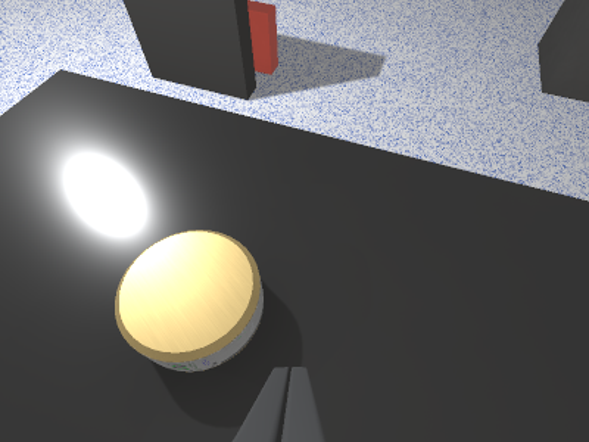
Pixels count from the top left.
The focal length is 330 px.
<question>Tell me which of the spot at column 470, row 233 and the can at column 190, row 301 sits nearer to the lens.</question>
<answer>can at column 190, row 301</answer>
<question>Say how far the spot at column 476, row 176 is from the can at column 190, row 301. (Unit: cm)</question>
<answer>26.2</answer>
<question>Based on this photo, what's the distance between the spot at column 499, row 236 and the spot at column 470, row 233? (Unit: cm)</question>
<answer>2.3</answer>
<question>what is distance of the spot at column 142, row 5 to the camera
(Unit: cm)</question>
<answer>139.9</answer>
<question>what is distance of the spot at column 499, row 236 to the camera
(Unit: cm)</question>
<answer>25.8</answer>
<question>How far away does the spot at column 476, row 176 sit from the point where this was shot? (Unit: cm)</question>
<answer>29.5</answer>
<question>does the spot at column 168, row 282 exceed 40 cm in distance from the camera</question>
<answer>No.</answer>
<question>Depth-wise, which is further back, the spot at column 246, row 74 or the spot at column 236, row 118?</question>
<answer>spot at column 246, row 74</answer>
